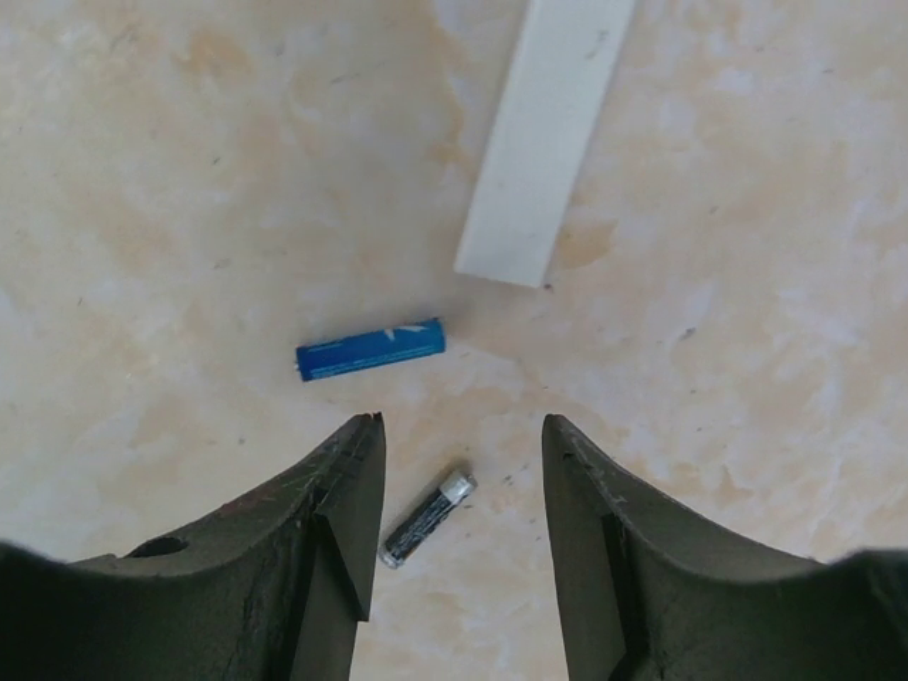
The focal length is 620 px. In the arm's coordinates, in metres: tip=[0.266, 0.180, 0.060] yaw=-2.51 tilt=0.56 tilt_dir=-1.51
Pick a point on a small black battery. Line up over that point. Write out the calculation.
Small black battery: pixel (427, 518)
Going straight down, the gripper lands at: (416, 358)
Gap right in the image ≈ 0.003 m
Gap up in the image ≈ -0.059 m
Image right, in the arm's axes = (cos(yaw), sin(yaw)) = (cos(-2.51), sin(-2.51)) = (-0.807, -0.590)
Image up, in the arm's axes = (-sin(yaw), cos(yaw)) = (0.590, -0.807)
Move = gap right · image right + gap up · image up = 0.003 · (-0.807, -0.590) + (-0.059) · (0.590, -0.807) = (-0.037, 0.046) m
Target = tip + move = (0.266, 0.180) + (-0.037, 0.046) = (0.229, 0.226) m
Distance to move = √((-0.037)² + 0.046²) = 0.059 m
Lined up to begin with (within 0.02 m)? 0.059 ≥ 0.02, so no
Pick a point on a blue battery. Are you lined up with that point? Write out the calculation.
Blue battery: pixel (371, 348)
Going straight down, the gripper lands at: (416, 358)
Gap right in the image ≈ -0.013 m
Gap up in the image ≈ 0.004 m
Image right, in the arm's axes = (cos(yaw), sin(yaw)) = (cos(-2.51), sin(-2.51)) = (-0.807, -0.590)
Image up, in the arm's axes = (-sin(yaw), cos(yaw)) = (0.590, -0.807)
Move = gap right · image right + gap up · image up = -0.013 · (-0.807, -0.590) + 0.004 · (0.590, -0.807) = (0.013, 0.004) m
Target = tip + move = (0.266, 0.180) + (0.013, 0.004) = (0.279, 0.184) m
Distance to move = √(0.013² + 0.004²) = 0.014 m
Lined up (within 0.02 m)? 0.014 < 0.02, so yes
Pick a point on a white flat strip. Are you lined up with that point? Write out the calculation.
White flat strip: pixel (541, 142)
Going straight down, the gripper lands at: (416, 358)
Gap right in the image ≈ 0.037 m
Gap up in the image ≈ 0.062 m
Image right, in the arm's axes = (cos(yaw), sin(yaw)) = (cos(-2.51), sin(-2.51)) = (-0.807, -0.590)
Image up, in the arm's axes = (-sin(yaw), cos(yaw)) = (0.590, -0.807)
Move = gap right · image right + gap up · image up = 0.037 · (-0.807, -0.590) + 0.062 · (0.590, -0.807) = (0.007, -0.072) m
Target = tip + move = (0.266, 0.180) + (0.007, -0.072) = (0.273, 0.108) m
Distance to move = √(0.007² + (-0.072)²) = 0.072 m
Lined up (within 0.02 m)? 0.072 ≥ 0.02, so no
